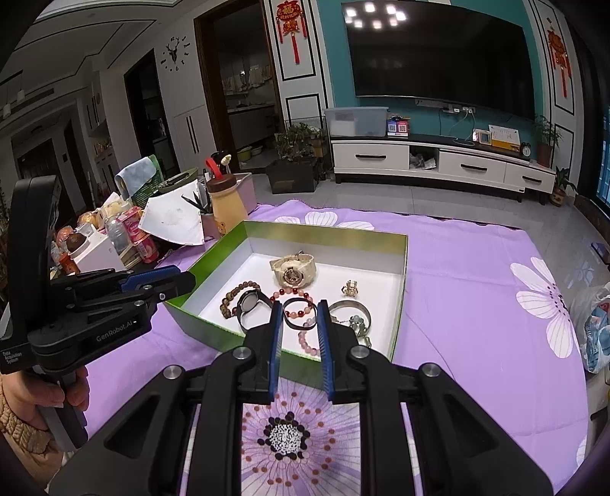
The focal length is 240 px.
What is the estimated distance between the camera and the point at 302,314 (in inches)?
11.84

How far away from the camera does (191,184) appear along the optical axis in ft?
1.759

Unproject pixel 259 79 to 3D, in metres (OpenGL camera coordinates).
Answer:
(-0.733, 2.903, -3.250)

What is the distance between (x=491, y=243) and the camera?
353 millimetres

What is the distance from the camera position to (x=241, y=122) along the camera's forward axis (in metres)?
2.884

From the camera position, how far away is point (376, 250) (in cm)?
32.8

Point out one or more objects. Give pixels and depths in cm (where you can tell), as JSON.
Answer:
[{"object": "thin dark bangle", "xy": [299, 315]}, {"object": "black watch", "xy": [250, 301], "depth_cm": 31.8}]

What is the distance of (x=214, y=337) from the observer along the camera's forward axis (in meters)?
0.240

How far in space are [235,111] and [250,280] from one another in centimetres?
312.5

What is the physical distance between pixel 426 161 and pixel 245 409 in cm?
190.4

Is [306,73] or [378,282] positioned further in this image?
[306,73]

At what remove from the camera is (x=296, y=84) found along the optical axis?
68.47 inches

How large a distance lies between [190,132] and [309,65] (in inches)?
65.93

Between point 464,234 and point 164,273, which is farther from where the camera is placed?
point 464,234

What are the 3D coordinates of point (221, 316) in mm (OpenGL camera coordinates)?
(-116, -99, -318)

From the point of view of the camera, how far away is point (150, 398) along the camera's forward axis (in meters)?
0.049

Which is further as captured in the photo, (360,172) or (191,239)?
(360,172)

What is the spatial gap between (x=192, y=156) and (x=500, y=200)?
335.8cm
